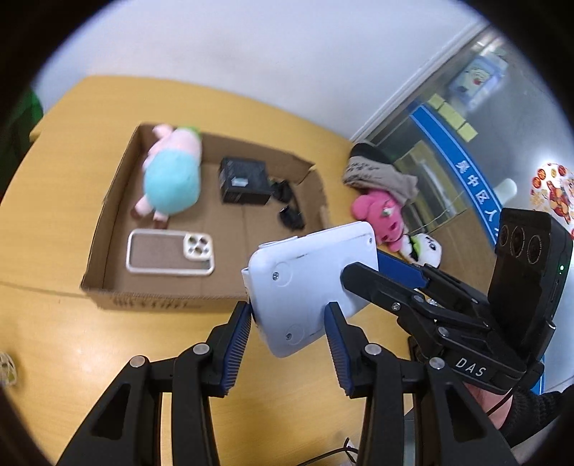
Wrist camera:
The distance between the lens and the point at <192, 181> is 300mm.
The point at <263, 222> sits 451mm from the camera.
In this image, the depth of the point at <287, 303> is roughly 114mm.
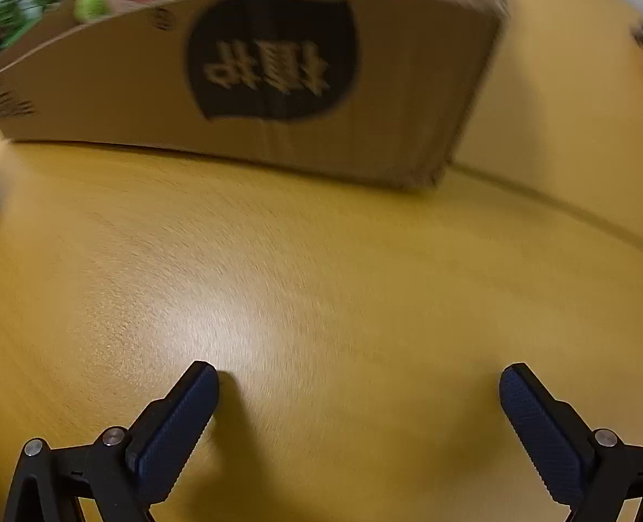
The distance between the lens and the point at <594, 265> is 112mm.
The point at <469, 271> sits 119mm from the camera.
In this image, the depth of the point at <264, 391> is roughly 109mm.
